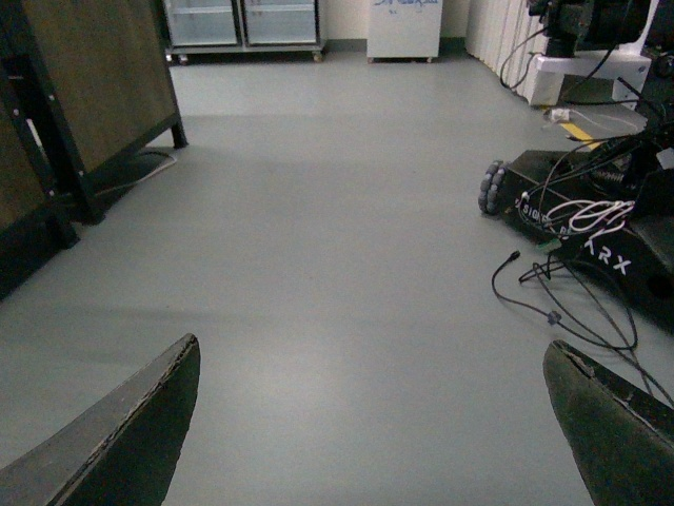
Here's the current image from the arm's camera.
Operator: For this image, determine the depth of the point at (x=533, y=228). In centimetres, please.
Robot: 104.1 centimetres
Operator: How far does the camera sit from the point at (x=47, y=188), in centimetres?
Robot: 105.8 centimetres
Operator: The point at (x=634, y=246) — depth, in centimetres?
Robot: 78.2 centimetres
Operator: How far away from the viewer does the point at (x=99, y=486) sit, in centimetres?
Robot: 6.4 centimetres
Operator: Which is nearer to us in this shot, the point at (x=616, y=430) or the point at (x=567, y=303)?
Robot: the point at (x=616, y=430)
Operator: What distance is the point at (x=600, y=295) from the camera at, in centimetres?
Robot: 88.8 centimetres
